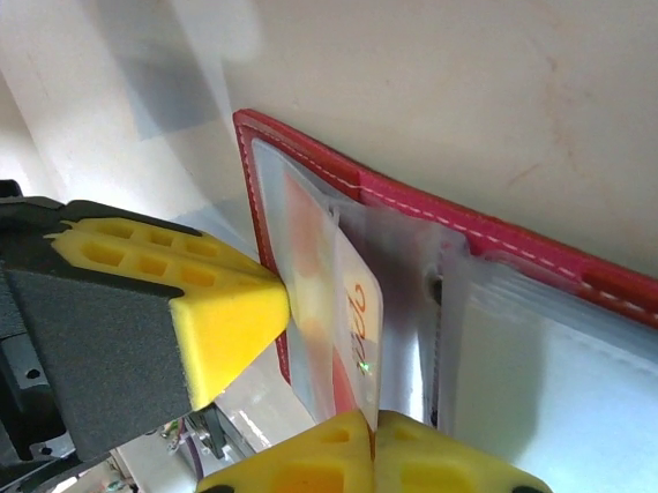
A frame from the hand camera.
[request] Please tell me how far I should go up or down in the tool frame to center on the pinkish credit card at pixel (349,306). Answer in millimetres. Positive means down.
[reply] -24
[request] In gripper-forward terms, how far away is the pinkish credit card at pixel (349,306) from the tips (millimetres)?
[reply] 13
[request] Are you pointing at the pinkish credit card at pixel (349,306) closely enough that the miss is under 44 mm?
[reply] Yes.
